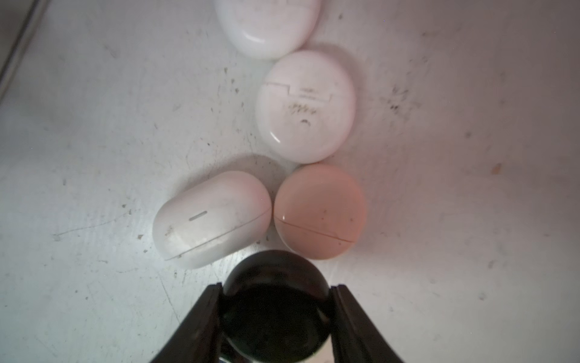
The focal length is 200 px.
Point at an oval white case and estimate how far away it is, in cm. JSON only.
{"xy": [211, 220], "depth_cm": 10.2}
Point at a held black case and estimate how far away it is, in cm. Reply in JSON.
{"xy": [276, 317], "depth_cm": 7.5}
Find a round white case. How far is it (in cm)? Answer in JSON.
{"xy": [305, 106], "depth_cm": 9.3}
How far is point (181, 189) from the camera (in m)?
0.12
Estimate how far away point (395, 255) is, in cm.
12.8
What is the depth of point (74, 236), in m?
0.13
